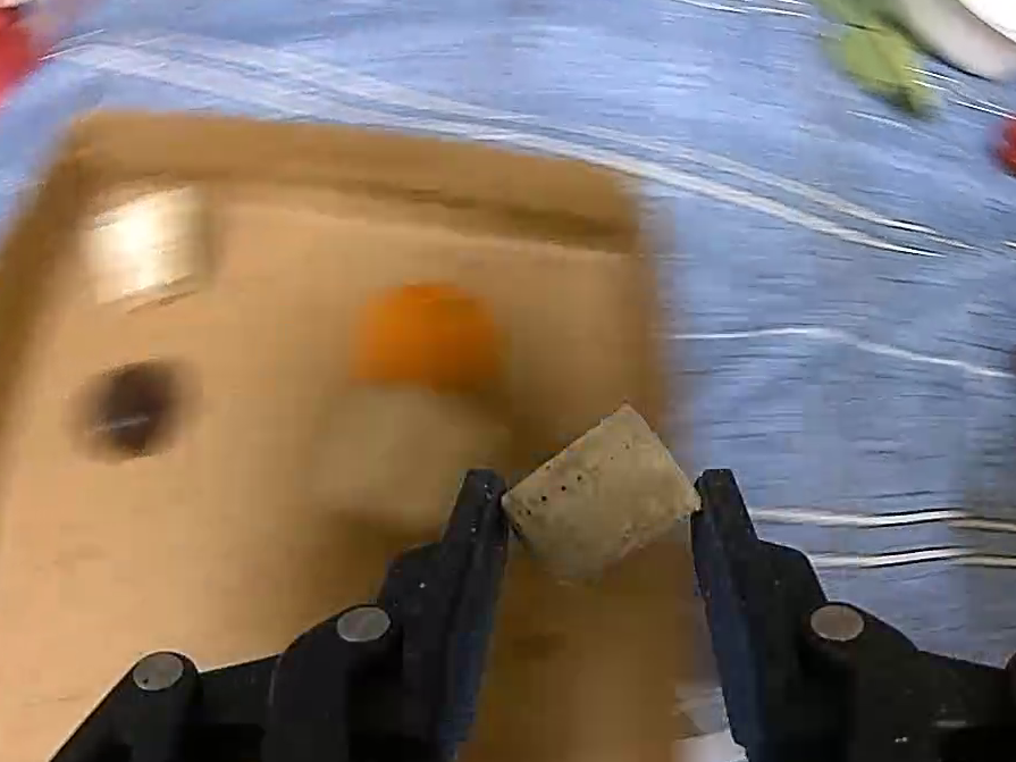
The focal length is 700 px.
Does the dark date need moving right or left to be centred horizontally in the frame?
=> right
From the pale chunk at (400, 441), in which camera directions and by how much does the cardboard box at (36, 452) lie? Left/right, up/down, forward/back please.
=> left: 0.122 m / down: 0.011 m / back: 0.007 m
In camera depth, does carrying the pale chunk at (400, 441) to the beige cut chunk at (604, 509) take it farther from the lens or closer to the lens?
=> closer
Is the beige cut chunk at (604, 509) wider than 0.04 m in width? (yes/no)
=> no
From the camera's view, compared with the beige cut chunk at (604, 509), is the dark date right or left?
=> left
